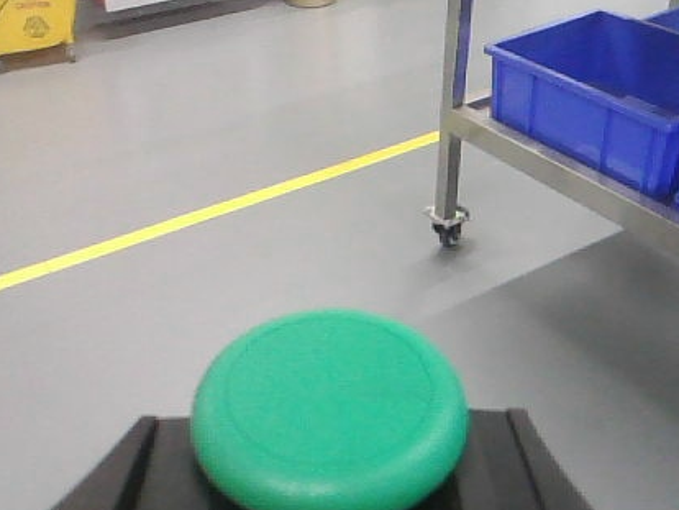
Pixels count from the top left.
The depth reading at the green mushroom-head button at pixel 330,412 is 0.10 m.
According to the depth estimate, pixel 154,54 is 3.12 m from the camera.
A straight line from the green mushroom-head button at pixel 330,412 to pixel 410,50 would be 3.14 m long.
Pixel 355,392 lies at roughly 0.10 m from the camera.
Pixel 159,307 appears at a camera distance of 1.80 m.
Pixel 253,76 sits 2.93 m from the camera.
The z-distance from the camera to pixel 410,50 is 3.12 m.
